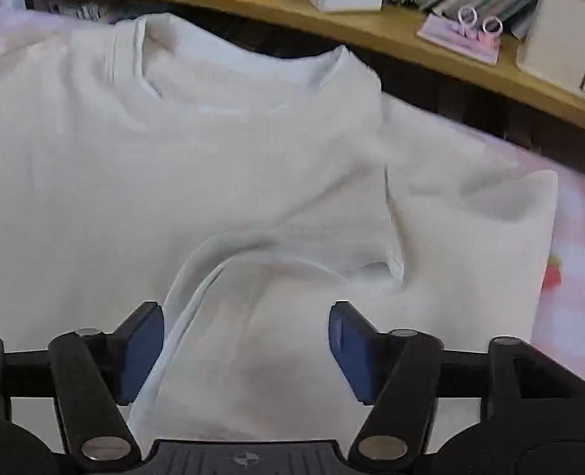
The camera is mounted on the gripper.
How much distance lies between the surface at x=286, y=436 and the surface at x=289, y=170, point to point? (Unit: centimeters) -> About 15.3 centimetres.
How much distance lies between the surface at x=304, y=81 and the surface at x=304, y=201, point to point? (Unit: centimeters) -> About 10.7 centimetres.
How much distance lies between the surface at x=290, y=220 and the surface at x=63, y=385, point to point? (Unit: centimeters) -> About 18.0 centimetres.
